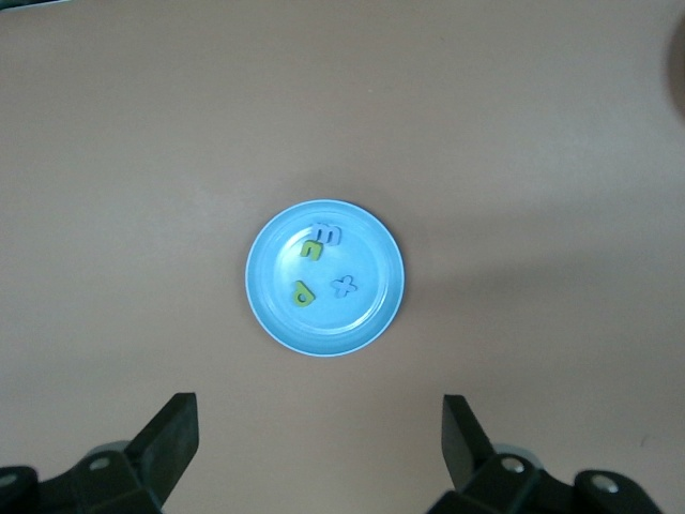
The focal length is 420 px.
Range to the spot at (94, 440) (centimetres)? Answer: 57.5
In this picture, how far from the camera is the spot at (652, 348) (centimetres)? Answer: 55.6
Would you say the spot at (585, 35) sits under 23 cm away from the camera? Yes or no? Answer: no
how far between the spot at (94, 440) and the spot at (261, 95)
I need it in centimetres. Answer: 52.4
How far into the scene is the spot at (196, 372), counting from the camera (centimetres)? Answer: 56.4
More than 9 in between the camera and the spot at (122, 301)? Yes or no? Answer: yes
